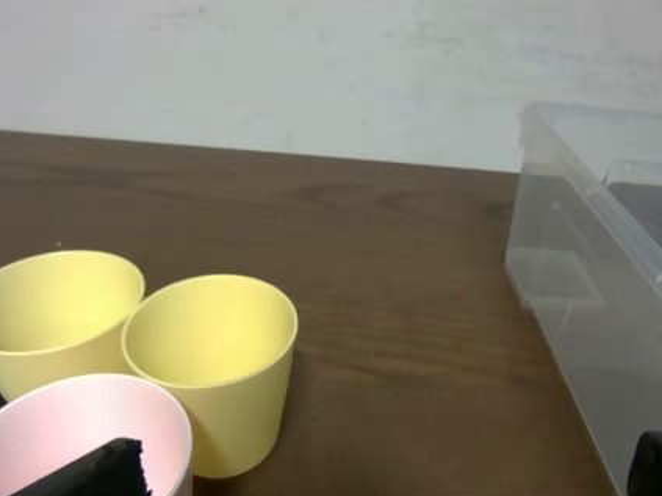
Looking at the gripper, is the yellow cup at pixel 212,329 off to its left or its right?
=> In the photo, the yellow cup at pixel 212,329 is found to the left of the gripper.
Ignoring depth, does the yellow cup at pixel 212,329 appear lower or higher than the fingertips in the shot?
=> The yellow cup at pixel 212,329 is higher in the shot.
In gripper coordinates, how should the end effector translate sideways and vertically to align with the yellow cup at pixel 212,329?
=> The in-plane displacement from the gripper axis to the yellow cup at pixel 212,329 amounts to 3.5in to the left and 2.8in down.
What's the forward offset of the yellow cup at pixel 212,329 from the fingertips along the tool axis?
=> Ignoring sideways offset, the yellow cup at pixel 212,329 is ahead of the fingertips along the tool axis by 6.5in.
